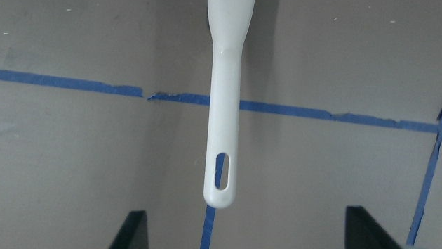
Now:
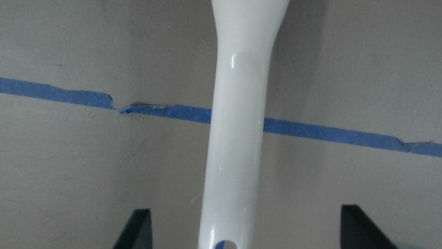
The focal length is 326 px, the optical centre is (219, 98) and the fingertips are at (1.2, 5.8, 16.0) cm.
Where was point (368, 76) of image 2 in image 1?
[304, 70]
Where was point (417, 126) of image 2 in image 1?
[339, 102]
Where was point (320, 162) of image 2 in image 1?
[279, 129]
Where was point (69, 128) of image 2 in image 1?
[113, 111]
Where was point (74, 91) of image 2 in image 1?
[118, 86]
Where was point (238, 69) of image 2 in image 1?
[225, 61]
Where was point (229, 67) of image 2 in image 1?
[220, 59]
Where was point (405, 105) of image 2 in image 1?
[329, 88]
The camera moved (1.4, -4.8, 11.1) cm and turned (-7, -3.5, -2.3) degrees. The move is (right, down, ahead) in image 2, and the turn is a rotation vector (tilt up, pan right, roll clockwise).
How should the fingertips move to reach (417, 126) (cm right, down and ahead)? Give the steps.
In image 1: (339, 102)
Lens distortion: small
Without the rotation = (339, 102) rotated by (7, 3.5, 2.3) degrees = (363, 67)
Shift in y = 67 - 126 = -59 px
Pixels from centre = 67 - 98 = -31 px
Depth = (focal length * move down - pixels from centre * move ahead) / shift = (326 * (-4.8) - (-31) * 11.1) / (-59) = (-1564.8 - (-344.1)) / (-59) = -1220.7 / (-59) = 20.7 cm
Right of the camera = (x - centre x) * depth / focal length = (417 - 219) * 20.7 / 326 = 12.6 cm
Down from the camera = (y - centre y) * depth / focal length = (126 - 98) * 20.7 / 326 = 1.8 cm
From the fingertips = (right, down, depth) - fingertips = (12.6, 1.8, 20.7) - (1.2, 5.8, 16.0) = (11.4, -4.0, 4.7) cm
Between the fingers? no
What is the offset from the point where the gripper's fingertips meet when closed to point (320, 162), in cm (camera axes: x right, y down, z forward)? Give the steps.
In image 1: (279, 129)
Lens distortion: small
Without the rotation = (279, 129) rotated by (7, 3.5, 2.3) degrees = (299, 92)
Shift in y = 92 - 162 = -70 px
Pixels from centre = 92 - 98 = -6 px
Depth = (focal length * move down - pixels from centre * move ahead) / shift = (326 * (-4.8) - (-6) * 11.1) / (-70) = (-1564.8 - (-66.6)) / (-70) = -1498.2 / (-70) = 21.4 cm
Right of the camera = (x - centre x) * depth / focal length = (320 - 219) * 21.4 / 326 = 6.6 cm
Down from the camera = (y - centre y) * depth / focal length = (162 - 98) * 21.4 / 326 = 4.2 cm
From the fingertips = (right, down, depth) - fingertips = (6.6, 4.2, 21.4) - (1.2, 5.8, 16.0) = (5.4, -1.6, 5.4) cm
Between the fingers? no
